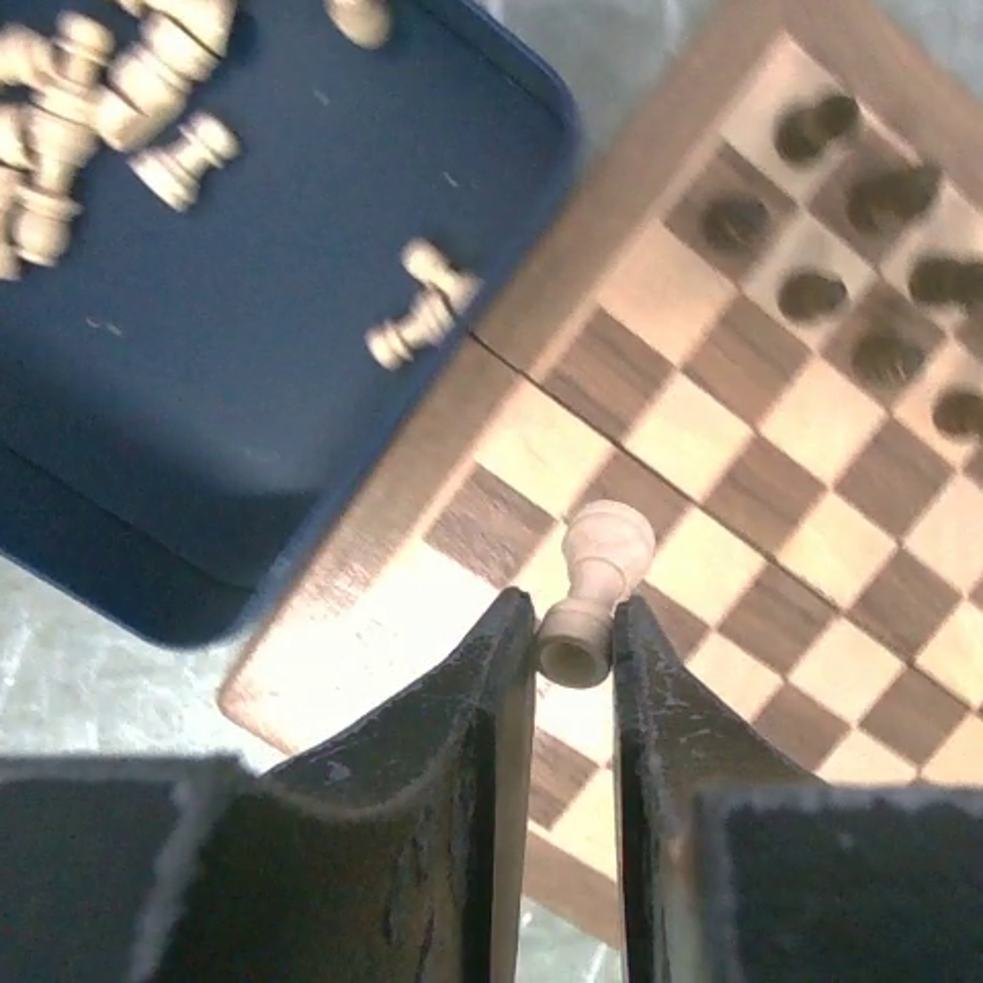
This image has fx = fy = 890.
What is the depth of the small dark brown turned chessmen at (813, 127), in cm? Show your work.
True span ≈ 2.3 cm
Edge pixels: (778, 152), (852, 101)
Span in the image = √((852 - 778)² + (152 - 101)²) = 90 px
Distance = focal length × true span / span in the image = 890 × 2.3 / 90 = 22.7 cm
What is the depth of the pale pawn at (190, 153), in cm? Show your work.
True span ≈ 2.8 cm
Edge pixels: (153, 191), (221, 123)
Span in the image = √((221 - 153)² + (191 - 123)²) = 96 px
Distance = focal length × true span / span in the image = 890 × 2.8 / 96 = 26.0 cm
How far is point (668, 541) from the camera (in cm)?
27.6
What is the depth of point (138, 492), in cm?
28.0
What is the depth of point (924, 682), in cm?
29.6
